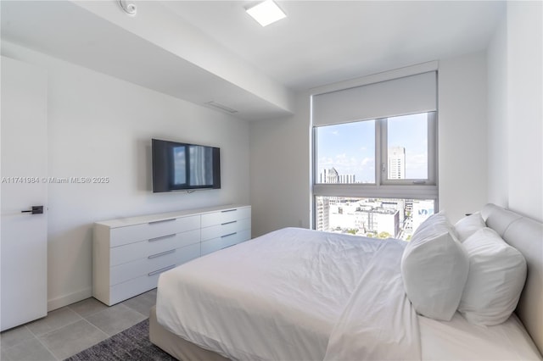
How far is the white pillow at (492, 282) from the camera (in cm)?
96.6
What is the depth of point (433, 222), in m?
1.506
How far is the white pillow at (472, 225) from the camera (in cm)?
155.6
